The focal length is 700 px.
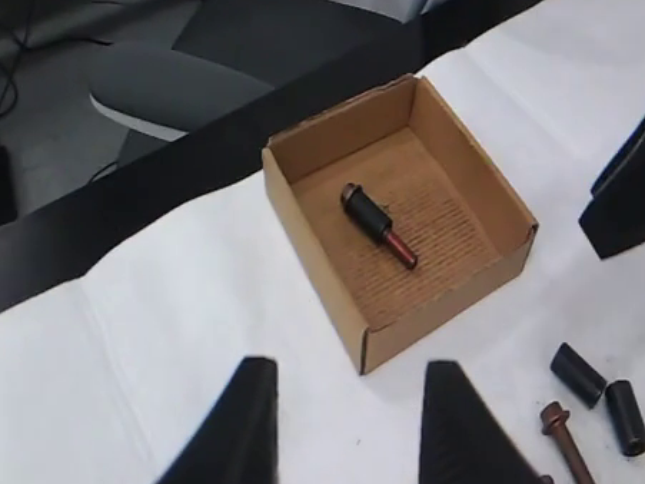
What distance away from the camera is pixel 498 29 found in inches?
25.70

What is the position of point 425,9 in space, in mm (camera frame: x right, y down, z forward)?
(105, -237, 707)

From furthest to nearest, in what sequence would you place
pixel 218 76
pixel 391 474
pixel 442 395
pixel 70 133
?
1. pixel 70 133
2. pixel 218 76
3. pixel 391 474
4. pixel 442 395

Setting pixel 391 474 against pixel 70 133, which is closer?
pixel 391 474

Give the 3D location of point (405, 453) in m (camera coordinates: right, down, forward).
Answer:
(0.048, 0.122, 0.417)

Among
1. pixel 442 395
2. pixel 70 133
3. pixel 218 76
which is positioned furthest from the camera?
pixel 70 133

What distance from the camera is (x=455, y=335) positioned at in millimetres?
467

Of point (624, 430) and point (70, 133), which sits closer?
point (624, 430)

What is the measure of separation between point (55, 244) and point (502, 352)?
1.023 feet

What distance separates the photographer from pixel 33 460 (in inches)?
15.97

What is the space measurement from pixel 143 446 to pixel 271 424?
13.30 inches

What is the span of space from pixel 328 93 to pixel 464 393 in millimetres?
520

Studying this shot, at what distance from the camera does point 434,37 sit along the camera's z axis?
65.9cm

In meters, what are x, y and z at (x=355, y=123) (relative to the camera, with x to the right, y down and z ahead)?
(0.025, -0.090, 0.535)

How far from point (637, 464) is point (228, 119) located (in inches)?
15.11

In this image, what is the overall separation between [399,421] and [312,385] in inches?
2.25

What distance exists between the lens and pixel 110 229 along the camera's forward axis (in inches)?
19.96

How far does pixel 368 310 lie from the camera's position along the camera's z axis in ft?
1.53

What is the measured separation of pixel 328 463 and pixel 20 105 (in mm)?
1375

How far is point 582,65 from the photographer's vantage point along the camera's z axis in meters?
0.62

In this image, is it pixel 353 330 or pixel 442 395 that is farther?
pixel 353 330

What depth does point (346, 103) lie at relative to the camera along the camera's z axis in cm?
52.0

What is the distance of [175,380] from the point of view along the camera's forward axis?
1.444ft
